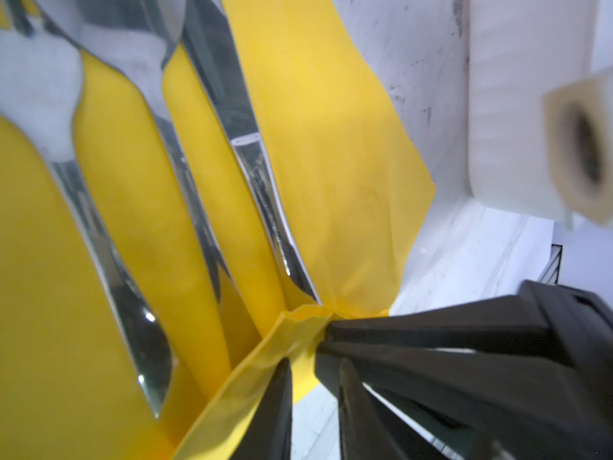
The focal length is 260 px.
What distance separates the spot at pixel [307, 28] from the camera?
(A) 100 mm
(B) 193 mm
A

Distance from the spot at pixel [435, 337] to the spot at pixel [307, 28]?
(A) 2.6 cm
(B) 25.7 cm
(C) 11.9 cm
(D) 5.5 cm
C

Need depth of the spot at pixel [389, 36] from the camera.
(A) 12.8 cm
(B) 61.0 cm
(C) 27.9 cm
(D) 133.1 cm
A

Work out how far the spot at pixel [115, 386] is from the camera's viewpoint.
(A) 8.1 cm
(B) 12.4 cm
A

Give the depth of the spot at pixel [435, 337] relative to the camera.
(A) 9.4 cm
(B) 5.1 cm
A

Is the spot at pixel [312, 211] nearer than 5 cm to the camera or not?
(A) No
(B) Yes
A

